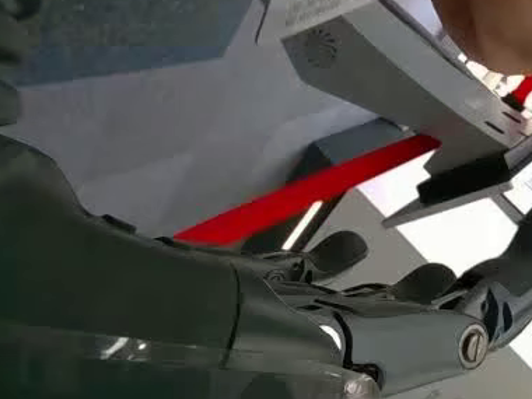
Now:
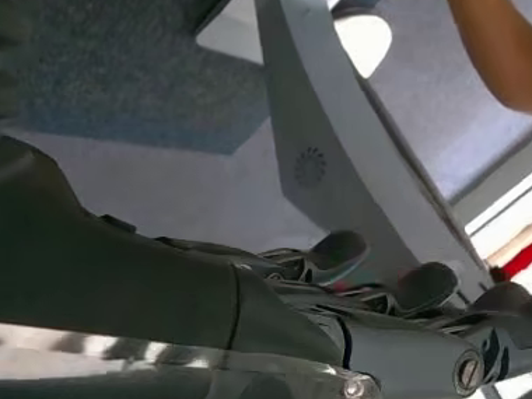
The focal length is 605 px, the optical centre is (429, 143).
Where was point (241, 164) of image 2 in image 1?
[233, 62]
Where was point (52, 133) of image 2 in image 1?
[54, 81]
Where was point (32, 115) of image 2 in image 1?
[31, 69]
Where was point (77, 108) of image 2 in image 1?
[70, 50]
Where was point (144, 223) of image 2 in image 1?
[161, 141]
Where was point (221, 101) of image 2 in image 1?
[200, 6]
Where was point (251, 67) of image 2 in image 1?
out of view
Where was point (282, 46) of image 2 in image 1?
out of view
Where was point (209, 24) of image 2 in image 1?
out of view
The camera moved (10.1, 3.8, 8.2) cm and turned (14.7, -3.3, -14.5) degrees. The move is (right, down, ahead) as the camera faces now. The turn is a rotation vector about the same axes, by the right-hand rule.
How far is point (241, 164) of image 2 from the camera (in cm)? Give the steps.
Same point in image 1: (233, 62)
Lens distortion: small
Corrected for the turn = (233, 62) rotated by (-14.7, 3.3, 14.5) degrees = (279, 175)
Disparity in x = 279 - 241 = 38 px
Pixels from centre = 279 - 429 = -150 px
Depth = (focal length * move right - pixels from centre * move ahead) / disparity = (605 * 10.1 - (-150) * 8.2) / 38 = (6110.5 - (-1230)) / 38 = 7340.5 / 38 = 193.2 cm
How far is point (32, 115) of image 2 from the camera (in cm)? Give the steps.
Same point in image 1: (31, 69)
Lens distortion: small
Corrected for the turn = (31, 69) rotated by (-14.7, 3.3, 14.5) degrees = (96, 135)
Disparity in x = 96 - 32 = 64 px
Pixels from centre = 96 - 429 = -333 px
Depth = (focal length * move right - pixels from centre * move ahead) / disparity = (605 * 10.1 - (-333) * 8.2) / 64 = (6110.5 - (-2730.6)) / 64 = 8841.1 / 64 = 138.1 cm
